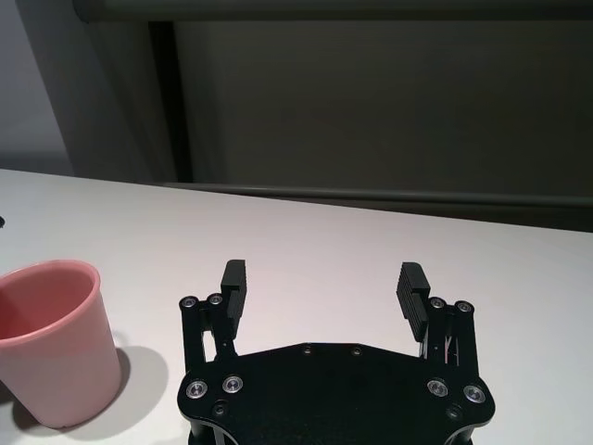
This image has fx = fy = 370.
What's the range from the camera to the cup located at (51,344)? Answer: I'd say 18.5 cm.
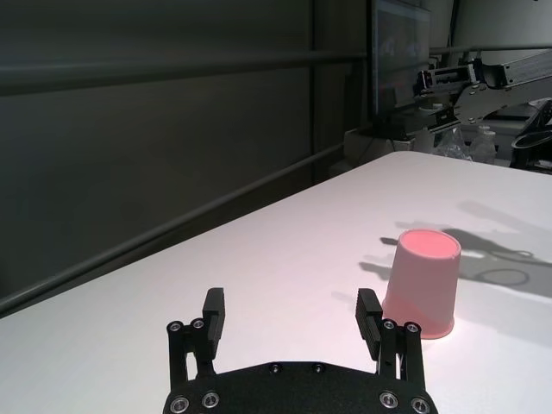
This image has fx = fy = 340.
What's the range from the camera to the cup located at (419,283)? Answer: I'd say 28.8 cm.
